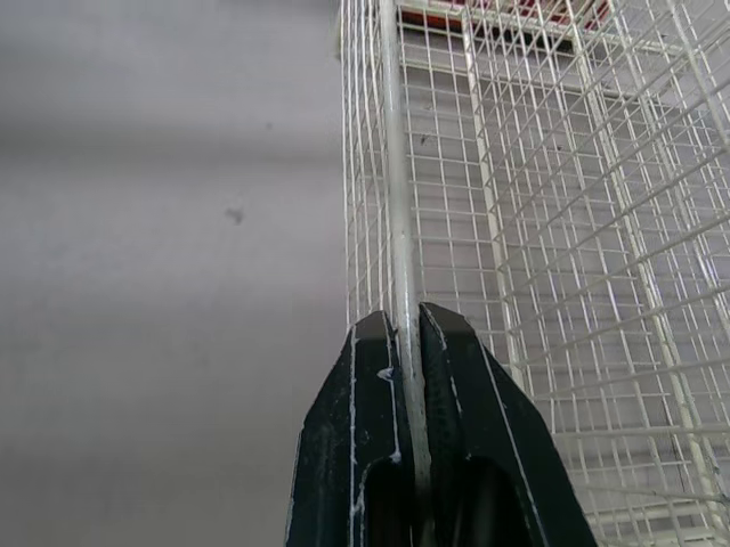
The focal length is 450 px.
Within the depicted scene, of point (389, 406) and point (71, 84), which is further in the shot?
point (71, 84)

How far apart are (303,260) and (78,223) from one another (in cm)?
9.3

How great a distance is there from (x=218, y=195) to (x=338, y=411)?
15.8 centimetres

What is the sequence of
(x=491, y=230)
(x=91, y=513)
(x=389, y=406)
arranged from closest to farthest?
(x=389, y=406)
(x=91, y=513)
(x=491, y=230)

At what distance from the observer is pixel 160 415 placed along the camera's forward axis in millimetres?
164

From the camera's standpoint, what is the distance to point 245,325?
0.595 feet

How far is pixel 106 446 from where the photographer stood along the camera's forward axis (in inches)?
6.19

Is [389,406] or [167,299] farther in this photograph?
[167,299]

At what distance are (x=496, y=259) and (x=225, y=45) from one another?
0.175m

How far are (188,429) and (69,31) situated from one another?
19.5cm

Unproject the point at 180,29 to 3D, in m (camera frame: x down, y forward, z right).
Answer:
(-0.128, 0.224, -0.091)

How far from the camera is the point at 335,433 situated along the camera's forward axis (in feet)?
0.201

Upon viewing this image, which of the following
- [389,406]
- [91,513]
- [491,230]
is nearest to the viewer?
[389,406]

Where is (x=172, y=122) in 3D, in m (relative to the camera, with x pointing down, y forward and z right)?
(-0.073, 0.206, -0.087)

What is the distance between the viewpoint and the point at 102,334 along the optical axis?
17.0cm

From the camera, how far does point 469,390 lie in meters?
0.065

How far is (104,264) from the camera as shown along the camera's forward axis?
0.585 feet

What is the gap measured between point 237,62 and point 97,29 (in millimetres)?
67

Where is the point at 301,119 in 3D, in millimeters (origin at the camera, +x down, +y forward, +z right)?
(-80, 220, -29)

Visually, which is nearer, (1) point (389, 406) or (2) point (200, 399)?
(1) point (389, 406)

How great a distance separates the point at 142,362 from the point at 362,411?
0.135 meters

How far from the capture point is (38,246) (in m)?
0.176

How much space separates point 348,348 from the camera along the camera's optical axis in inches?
2.91
